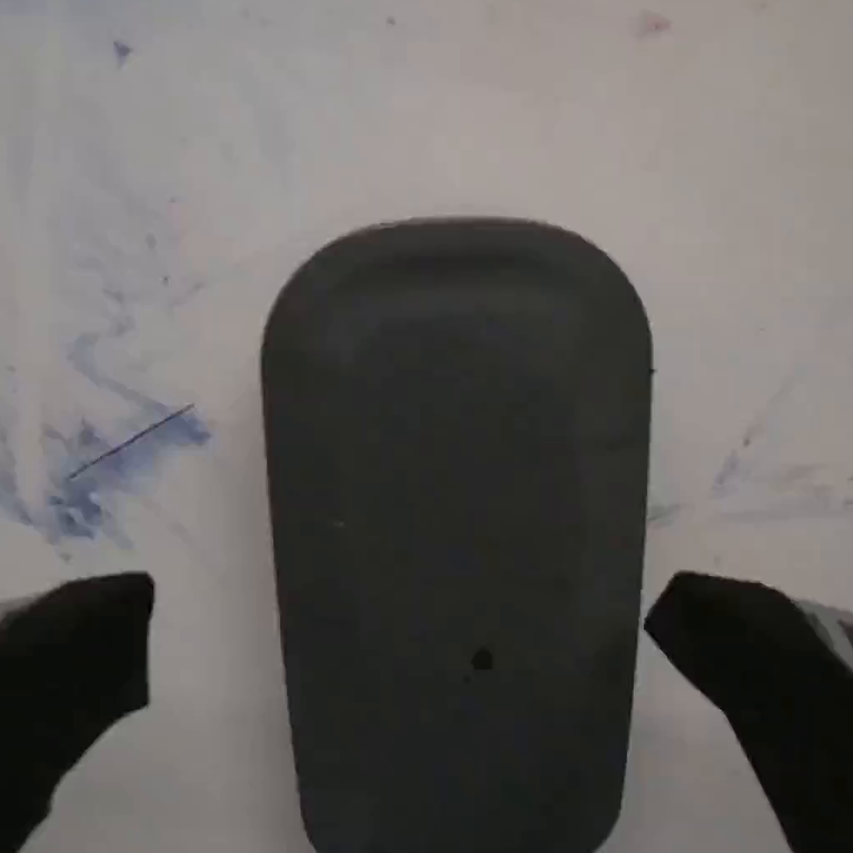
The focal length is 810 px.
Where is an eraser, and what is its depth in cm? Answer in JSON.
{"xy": [457, 564], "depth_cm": 12.5}
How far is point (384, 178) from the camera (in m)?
0.133
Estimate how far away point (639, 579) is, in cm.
13.1
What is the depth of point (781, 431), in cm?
14.6
